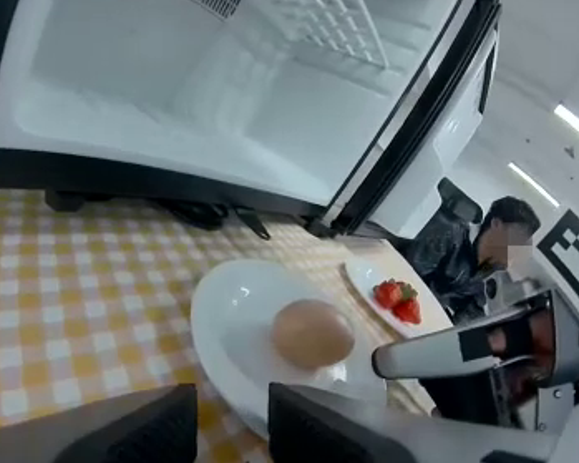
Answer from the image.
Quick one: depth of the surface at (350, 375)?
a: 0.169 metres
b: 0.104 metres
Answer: a
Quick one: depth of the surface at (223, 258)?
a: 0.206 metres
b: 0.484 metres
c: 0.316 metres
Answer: a
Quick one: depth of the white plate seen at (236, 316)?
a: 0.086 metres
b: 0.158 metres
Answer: b
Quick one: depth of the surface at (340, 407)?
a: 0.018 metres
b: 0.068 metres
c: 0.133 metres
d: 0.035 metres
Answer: b
